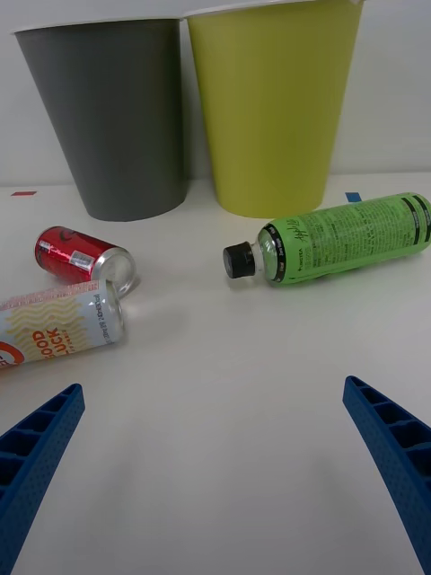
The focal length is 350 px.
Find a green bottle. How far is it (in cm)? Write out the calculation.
Location: (345, 238)
Edges: (321, 209), (336, 274)
Apparent span = sqrt((336 - 321)**2 + (274 - 209)**2) = 67 px
Actual span ~ 6.3 cm
Distance = focal length * actual span / apparent span = 350 * 6.3 / 67 = 32.9 cm
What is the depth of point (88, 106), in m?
0.39
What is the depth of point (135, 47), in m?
0.37
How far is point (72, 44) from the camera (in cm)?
35.0
